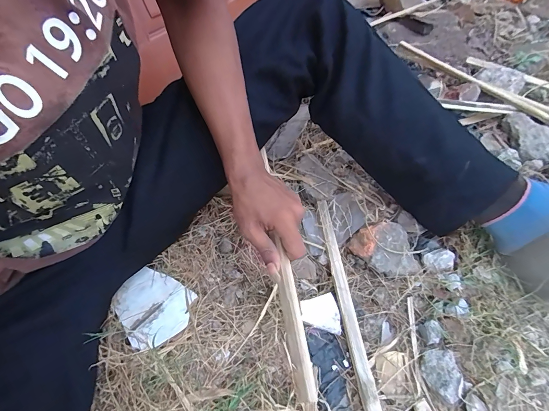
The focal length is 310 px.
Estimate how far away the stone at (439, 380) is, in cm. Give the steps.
Opposite edges: (431, 349), (454, 405)
Real size ≈ 7.0 cm
Size in pixels = √((454 - 431)² + (405 - 349)²) = 61 px
Distance = focal length × real size / size in pixels = 310 × 7.0 / 61 = 35.6 cm
